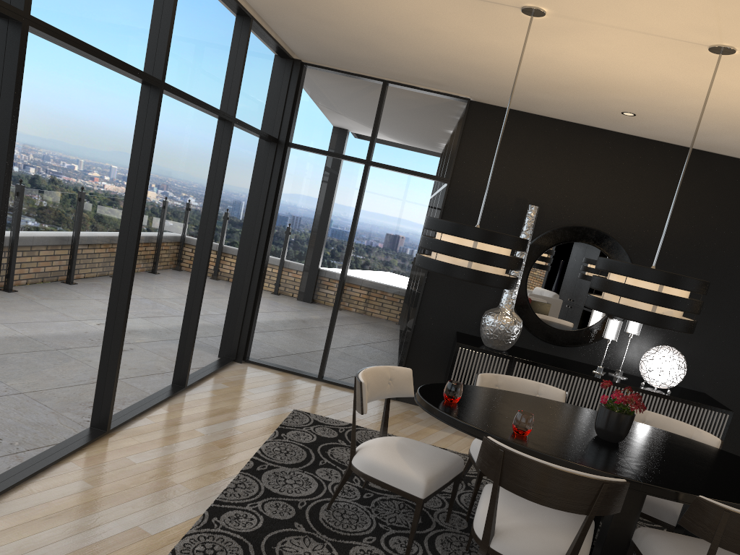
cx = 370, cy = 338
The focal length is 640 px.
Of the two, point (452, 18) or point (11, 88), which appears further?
point (452, 18)

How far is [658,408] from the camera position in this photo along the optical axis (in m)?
5.08

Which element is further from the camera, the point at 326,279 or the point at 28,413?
the point at 326,279

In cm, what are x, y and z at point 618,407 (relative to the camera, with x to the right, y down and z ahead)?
(129, 36, 331)

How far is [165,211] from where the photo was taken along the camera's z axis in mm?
3951

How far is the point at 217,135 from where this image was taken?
14.5ft

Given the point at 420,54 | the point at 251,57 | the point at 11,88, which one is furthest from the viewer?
the point at 251,57

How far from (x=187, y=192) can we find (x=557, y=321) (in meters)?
3.31

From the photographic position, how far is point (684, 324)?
9.89ft

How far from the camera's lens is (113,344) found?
12.1 ft

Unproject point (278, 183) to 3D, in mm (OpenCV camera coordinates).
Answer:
(-817, -1389, 5699)

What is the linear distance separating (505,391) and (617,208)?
2.47 meters

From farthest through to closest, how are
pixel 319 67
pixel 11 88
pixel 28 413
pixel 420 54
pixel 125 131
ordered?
pixel 319 67
pixel 420 54
pixel 125 131
pixel 28 413
pixel 11 88

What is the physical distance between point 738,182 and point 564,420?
10.4 feet

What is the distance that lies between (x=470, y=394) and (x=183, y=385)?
236cm

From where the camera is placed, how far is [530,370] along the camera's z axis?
17.0ft

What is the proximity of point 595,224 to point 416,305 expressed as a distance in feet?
5.56

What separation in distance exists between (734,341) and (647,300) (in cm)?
314

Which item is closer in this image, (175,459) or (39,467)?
(39,467)

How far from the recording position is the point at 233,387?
17.2 ft

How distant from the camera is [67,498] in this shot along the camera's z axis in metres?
3.04

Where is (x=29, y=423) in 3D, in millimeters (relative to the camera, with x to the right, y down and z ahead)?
(-1657, 411, 3102)

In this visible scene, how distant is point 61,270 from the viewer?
3.05m
